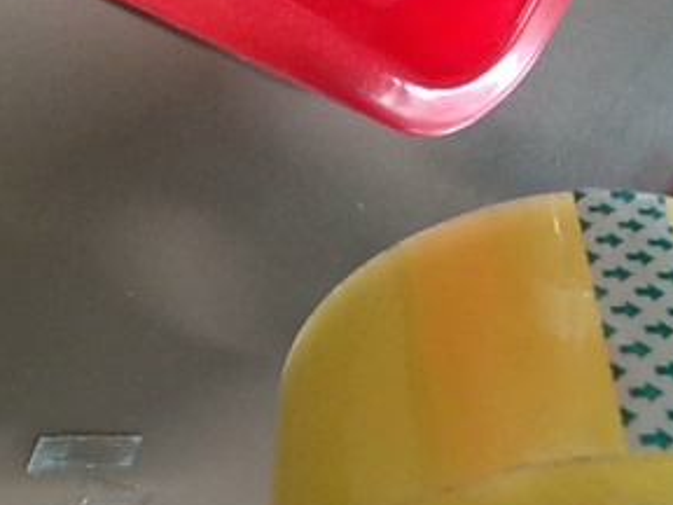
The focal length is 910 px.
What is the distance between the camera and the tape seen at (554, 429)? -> About 11 cm
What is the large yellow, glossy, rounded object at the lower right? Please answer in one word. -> Tape
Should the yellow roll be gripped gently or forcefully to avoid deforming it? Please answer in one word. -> Gently
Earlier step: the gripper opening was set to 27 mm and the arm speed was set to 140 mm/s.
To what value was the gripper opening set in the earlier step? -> 27 mm
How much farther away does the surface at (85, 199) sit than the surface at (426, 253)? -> About 6 cm
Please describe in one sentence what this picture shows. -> The picture shows a close view of a grey surface with part of a glossy red object at the top, a large roll of yellow tape bearing a strip of green arrows at the lower right, and a small clear strip at the lower left.
